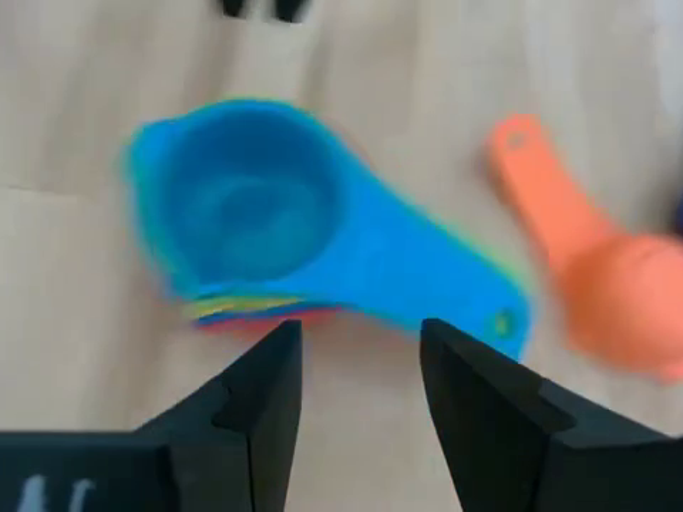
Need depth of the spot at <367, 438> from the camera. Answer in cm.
18.5 cm
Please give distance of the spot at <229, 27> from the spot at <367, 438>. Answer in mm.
216 mm
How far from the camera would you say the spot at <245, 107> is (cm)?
14.8 cm
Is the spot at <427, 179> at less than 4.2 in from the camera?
no
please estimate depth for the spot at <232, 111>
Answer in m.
0.147 m
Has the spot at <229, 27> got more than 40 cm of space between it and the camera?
no
